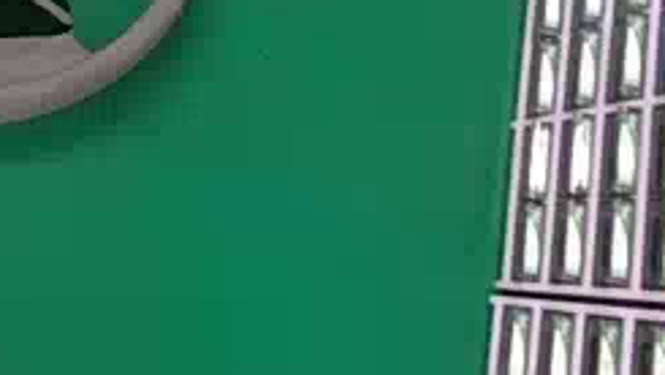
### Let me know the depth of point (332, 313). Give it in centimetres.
roughly 47.5 cm

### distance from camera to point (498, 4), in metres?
roughly 0.592 m

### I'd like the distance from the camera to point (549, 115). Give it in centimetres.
roughly 56.1 cm

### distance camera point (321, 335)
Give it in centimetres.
roughly 46.7 cm

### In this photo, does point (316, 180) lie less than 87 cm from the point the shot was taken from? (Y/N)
Y

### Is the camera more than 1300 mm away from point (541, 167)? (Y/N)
N

